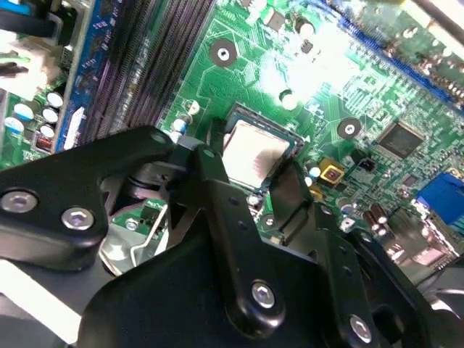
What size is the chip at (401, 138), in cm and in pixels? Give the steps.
Actual size ≈ 1.6 cm
Edges: (390, 153), (409, 128)
Size in pixels = √((409 − 390)² + (153 − 128)²) = 31 px
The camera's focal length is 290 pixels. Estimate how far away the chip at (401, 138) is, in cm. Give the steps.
Distance from the camera = focal length × actual size ÷ size in pixels = 290 × 1.6 ÷ 31 = 15.0 cm
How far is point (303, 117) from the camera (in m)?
0.145
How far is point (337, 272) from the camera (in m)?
0.082
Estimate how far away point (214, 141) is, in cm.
12.9
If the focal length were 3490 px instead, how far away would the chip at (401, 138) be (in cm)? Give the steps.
Distance from the camera = focal length × actual size ÷ size in pixels = 3490 × 1.6 ÷ 31 = 180.1 cm
